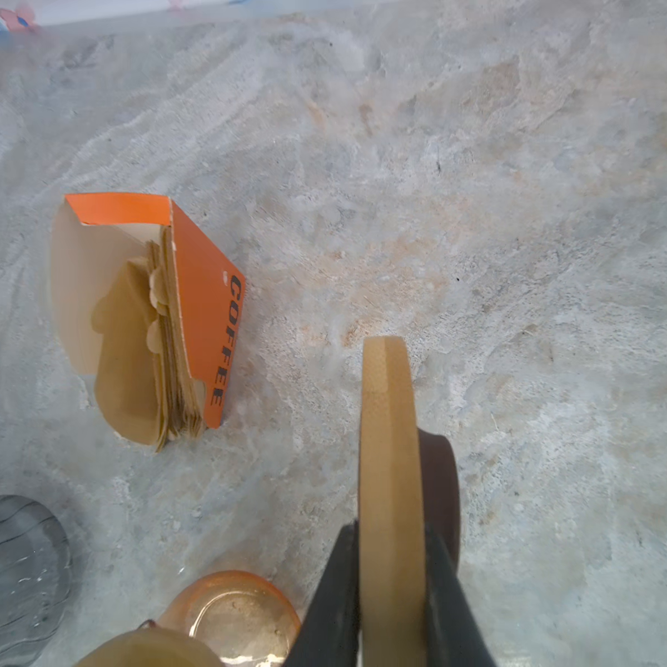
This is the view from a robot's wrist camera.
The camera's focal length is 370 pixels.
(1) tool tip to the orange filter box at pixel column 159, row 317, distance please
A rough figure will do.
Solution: 17 centimetres
